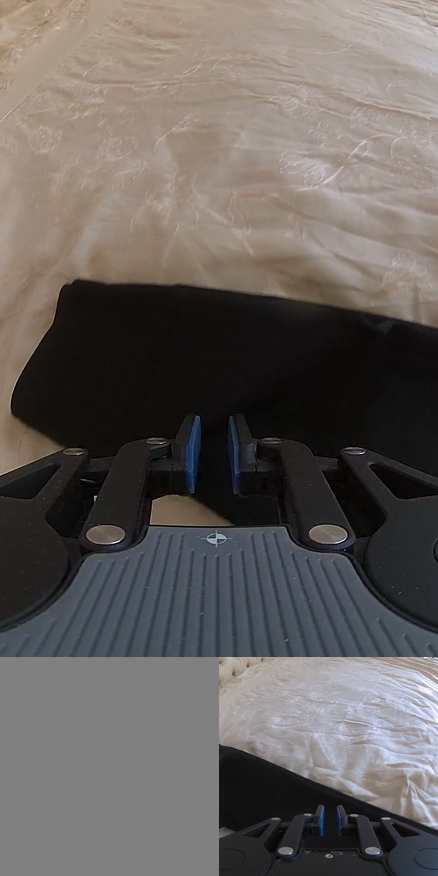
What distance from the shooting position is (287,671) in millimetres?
813

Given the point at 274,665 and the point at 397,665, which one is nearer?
the point at 397,665

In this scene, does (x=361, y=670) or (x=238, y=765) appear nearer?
(x=238, y=765)

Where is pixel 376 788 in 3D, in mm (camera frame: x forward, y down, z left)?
(257, 40, -87)

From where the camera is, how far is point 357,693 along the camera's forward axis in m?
0.494

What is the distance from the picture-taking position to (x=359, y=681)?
58.7 centimetres

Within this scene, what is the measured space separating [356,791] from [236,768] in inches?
11.63

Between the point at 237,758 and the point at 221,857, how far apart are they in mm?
368

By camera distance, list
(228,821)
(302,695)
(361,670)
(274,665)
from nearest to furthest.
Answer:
1. (228,821)
2. (302,695)
3. (361,670)
4. (274,665)

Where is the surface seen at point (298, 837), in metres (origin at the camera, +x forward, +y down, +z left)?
(0.065, 0.035, 0.015)

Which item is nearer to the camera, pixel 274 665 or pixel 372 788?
pixel 372 788

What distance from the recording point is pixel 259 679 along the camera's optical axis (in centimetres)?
74.4

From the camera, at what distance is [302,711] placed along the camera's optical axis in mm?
450

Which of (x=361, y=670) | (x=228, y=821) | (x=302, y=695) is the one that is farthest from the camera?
(x=361, y=670)

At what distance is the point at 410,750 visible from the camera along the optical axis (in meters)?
0.297

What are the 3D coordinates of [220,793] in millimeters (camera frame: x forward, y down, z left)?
(282, 62, 259)

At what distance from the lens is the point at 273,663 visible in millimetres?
897

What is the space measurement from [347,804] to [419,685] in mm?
672

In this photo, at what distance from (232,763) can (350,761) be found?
310 millimetres

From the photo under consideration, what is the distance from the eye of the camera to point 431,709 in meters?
0.384

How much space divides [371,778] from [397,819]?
0.093 metres

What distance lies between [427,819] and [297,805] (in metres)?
0.231

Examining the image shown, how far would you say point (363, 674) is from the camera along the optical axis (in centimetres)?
65.9
